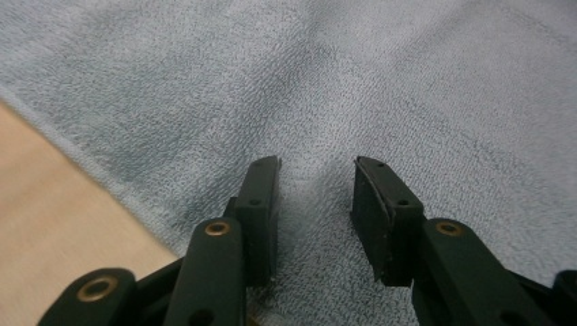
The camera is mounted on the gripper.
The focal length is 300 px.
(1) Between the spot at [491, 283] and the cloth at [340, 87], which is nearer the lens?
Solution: The spot at [491, 283]
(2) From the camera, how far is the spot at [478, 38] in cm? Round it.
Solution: 21 cm
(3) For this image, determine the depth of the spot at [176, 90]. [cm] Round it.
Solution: 14 cm
